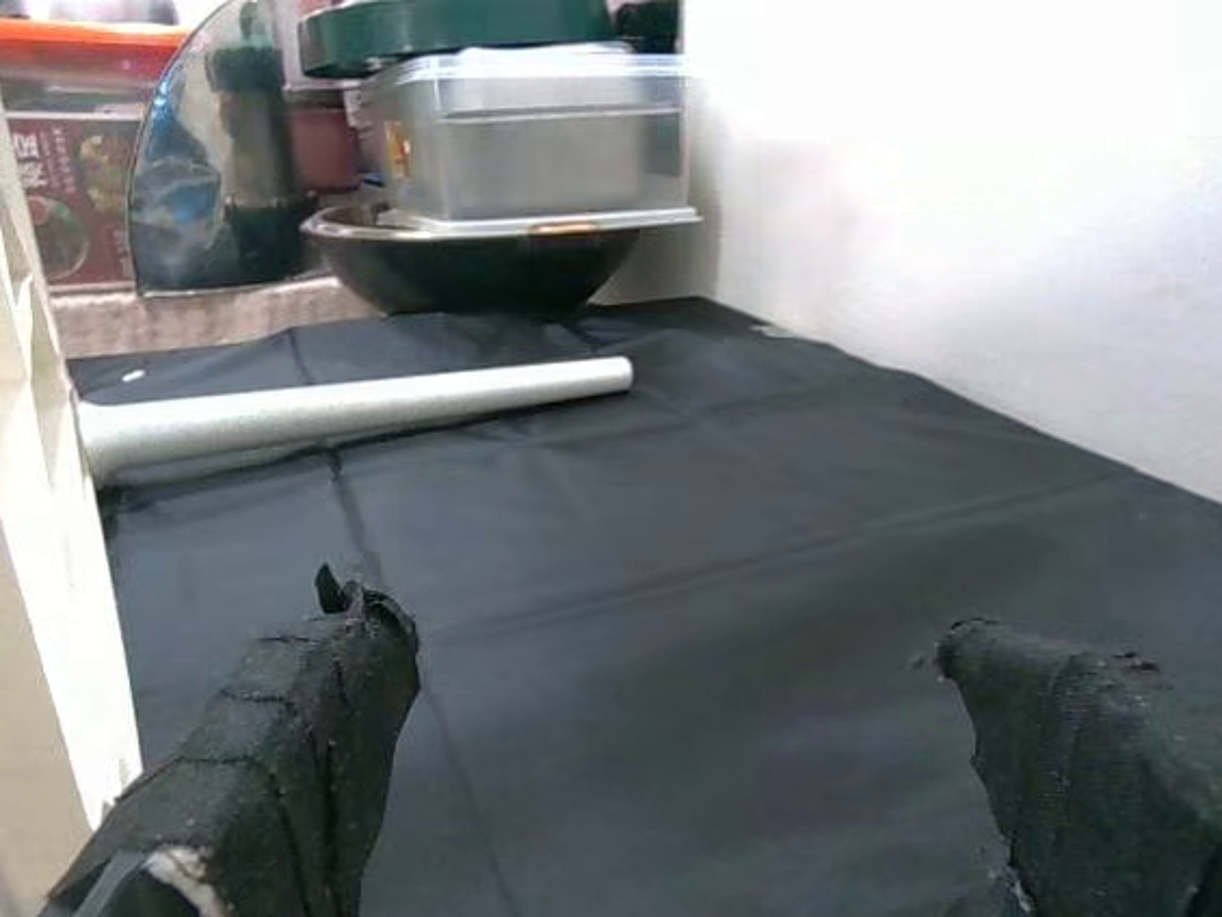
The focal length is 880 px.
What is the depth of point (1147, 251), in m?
0.524
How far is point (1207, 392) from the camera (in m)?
0.510
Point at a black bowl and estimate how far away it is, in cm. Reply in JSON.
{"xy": [403, 269], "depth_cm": 85.1}
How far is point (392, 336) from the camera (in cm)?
80.0
